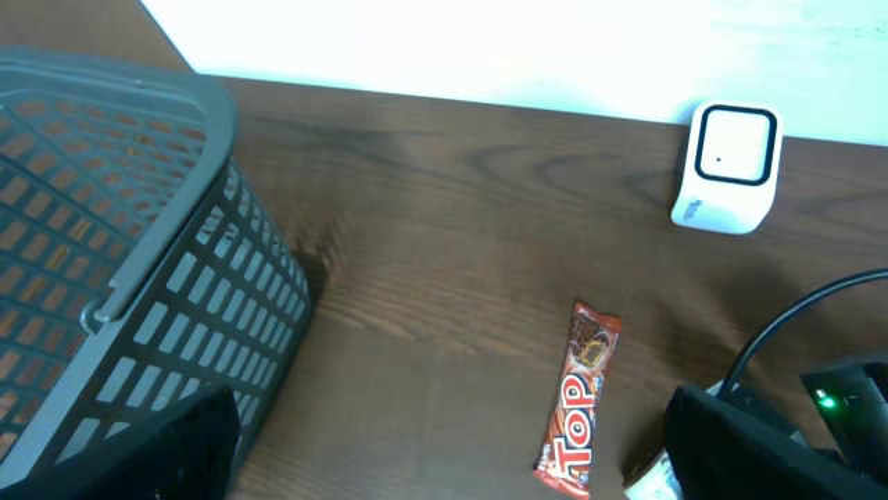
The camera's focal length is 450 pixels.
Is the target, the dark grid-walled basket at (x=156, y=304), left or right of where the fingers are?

left

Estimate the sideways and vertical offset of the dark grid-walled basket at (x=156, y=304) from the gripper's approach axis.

7.1 in to the left, then 3.1 in down

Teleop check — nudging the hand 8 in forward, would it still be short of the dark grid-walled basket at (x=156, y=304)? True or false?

false

